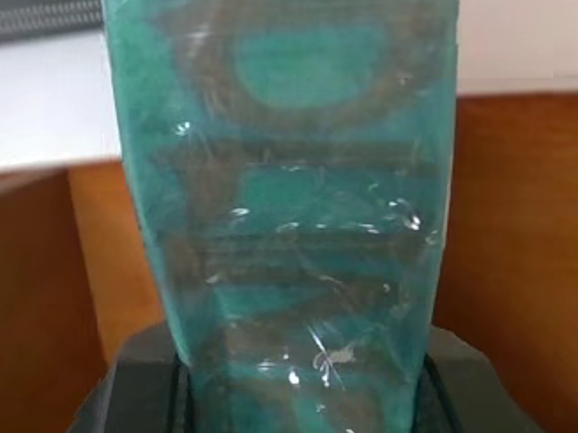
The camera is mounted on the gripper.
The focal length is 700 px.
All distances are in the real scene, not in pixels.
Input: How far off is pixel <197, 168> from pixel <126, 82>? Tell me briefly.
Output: Somewhere around 0.4 inches.
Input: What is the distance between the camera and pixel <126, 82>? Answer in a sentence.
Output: I'd estimate 2.8 inches.
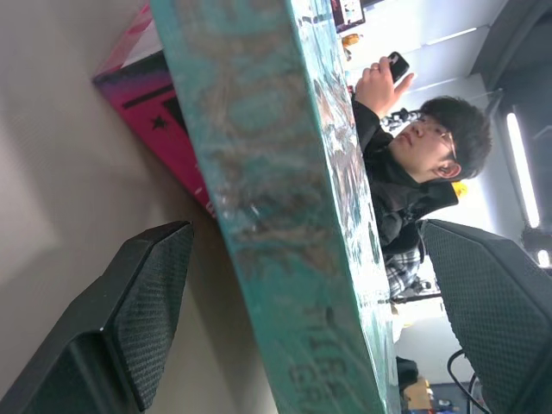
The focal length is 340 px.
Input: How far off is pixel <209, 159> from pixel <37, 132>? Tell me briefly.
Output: Somewhere around 1.6 inches.
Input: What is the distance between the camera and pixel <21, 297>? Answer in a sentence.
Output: I'd estimate 2.7 inches.
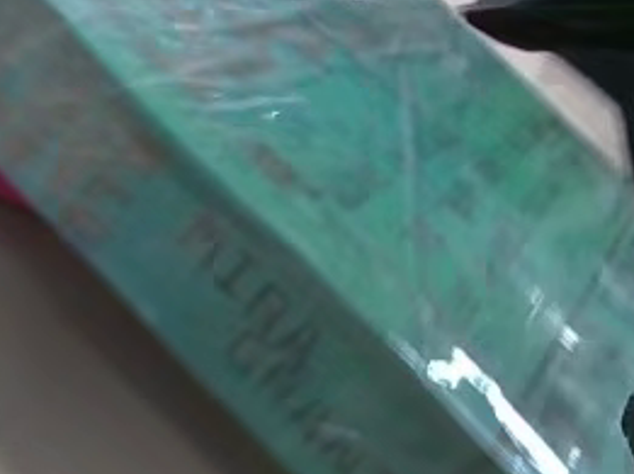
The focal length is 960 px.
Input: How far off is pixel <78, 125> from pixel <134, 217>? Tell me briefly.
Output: Somewhere around 0.8 inches.
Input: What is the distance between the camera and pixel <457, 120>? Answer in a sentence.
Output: I'd estimate 9.9 inches.
